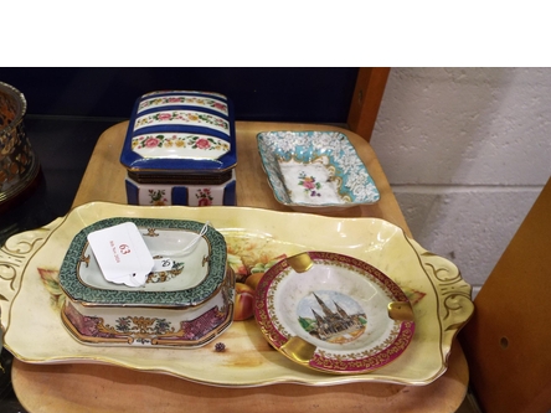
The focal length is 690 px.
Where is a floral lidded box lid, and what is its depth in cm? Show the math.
Location: (180, 133)
Endpoints: (125, 138), (233, 129)
Size in the image = √((233 − 125)² + (138 − 129)²) = 108 px
Real size ≈ 9.1 cm
Depth = focal length × real size / size in the image = 690 × 9.1 / 108 = 58.1 cm
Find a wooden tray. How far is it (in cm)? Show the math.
Location: (228, 404)
Endpoints: (16, 360), (467, 367)
Size in the image = √((467 − 16)² + (367 − 360)²) = 451 px
Real size ≈ 30.1 cm
Depth = focal length × real size / size in the image = 690 × 30.1 / 451 = 46.1 cm
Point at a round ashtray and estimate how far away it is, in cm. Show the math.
Location: (334, 313)
Endpoints: (256, 292), (412, 335)
Size in the image = √((412 − 256)² + (335 − 292)²) = 162 px
Real size ≈ 11.5 cm
Depth = focal length × real size / size in the image = 690 × 11.5 / 162 = 49.0 cm
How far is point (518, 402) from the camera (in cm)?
44.3
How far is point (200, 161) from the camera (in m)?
0.561
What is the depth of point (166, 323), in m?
0.469
